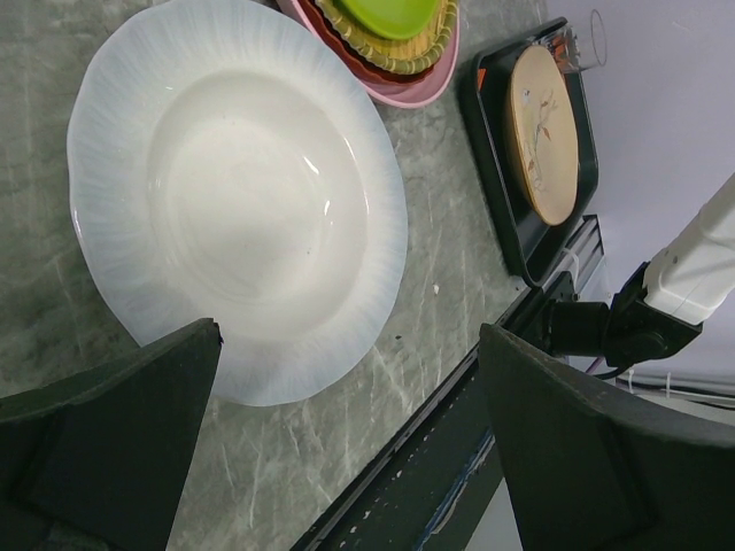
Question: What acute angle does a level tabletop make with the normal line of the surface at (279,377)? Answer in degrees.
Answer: about 81°

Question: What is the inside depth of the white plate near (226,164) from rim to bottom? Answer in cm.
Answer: about 3.3 centimeters

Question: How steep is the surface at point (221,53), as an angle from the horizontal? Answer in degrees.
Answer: about 20°

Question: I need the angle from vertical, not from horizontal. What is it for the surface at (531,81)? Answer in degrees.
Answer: about 66°

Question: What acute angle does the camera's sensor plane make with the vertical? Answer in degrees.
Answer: about 42°

